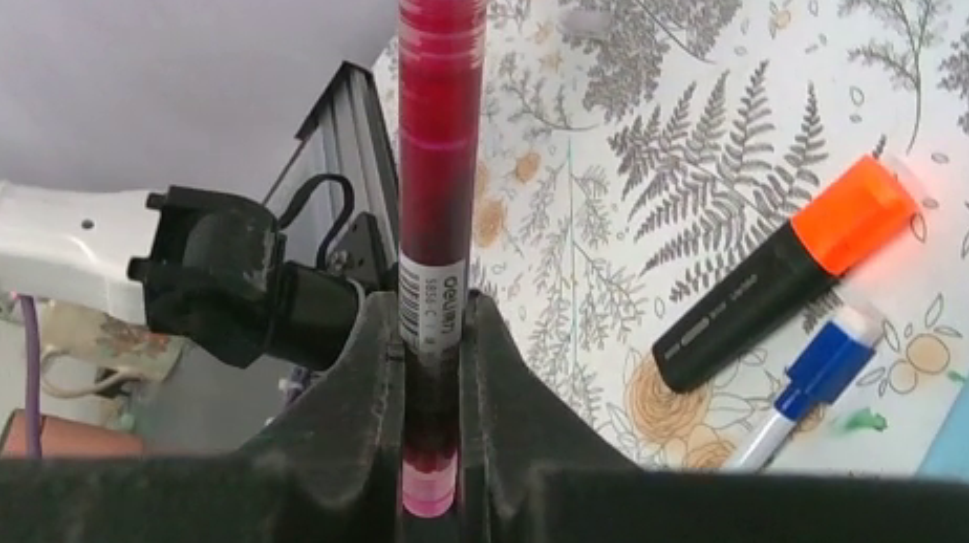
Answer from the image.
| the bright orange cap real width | 2.4 cm. |
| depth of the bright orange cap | 25.9 cm. |
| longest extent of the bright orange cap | 3.4 cm. |
